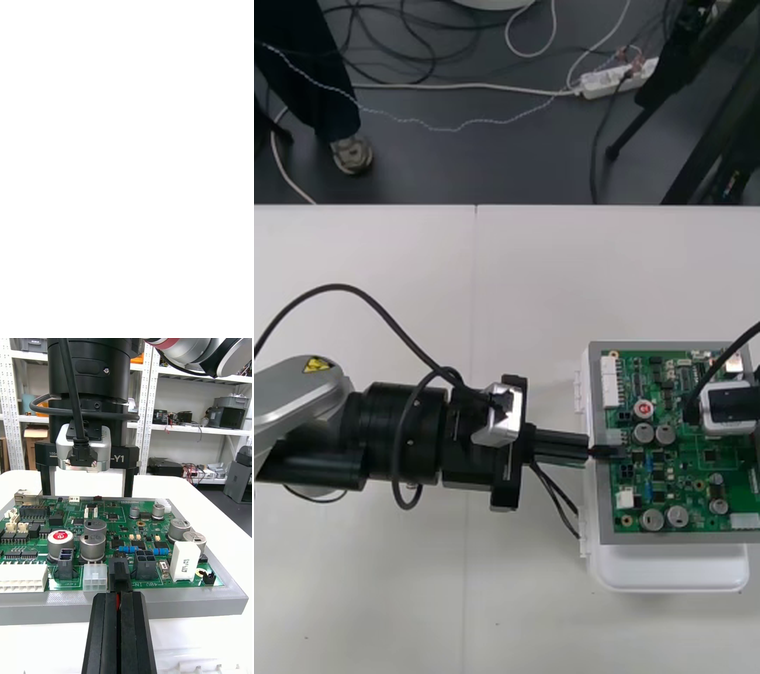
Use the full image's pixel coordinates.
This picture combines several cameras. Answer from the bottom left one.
Comparing pixel (241, 604) and pixel (162, 407), the more distant object is pixel (162, 407).
From the white socket at (95, 578) to the white block at (183, 561) it is 0.06 metres.
For the white block at (183, 561) versus pixel (92, 525), closer to the camera is the white block at (183, 561).
In this photo, of the white socket at (95, 578) and pixel (148, 396), the one closer to the camera is the white socket at (95, 578).
Relative to the camera, pixel (131, 465) sits at a depth of 0.23 metres.
